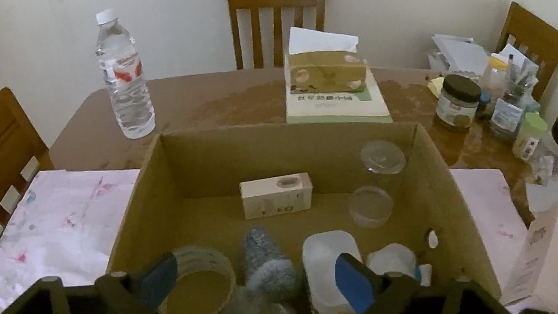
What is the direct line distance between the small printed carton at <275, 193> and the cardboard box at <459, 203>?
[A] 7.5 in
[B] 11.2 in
A
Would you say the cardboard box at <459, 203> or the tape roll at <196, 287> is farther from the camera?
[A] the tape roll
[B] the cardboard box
A
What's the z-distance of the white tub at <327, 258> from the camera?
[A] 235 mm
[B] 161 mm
A
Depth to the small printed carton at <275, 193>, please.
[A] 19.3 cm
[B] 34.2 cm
B
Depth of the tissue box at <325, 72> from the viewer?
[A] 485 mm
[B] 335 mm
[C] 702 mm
A
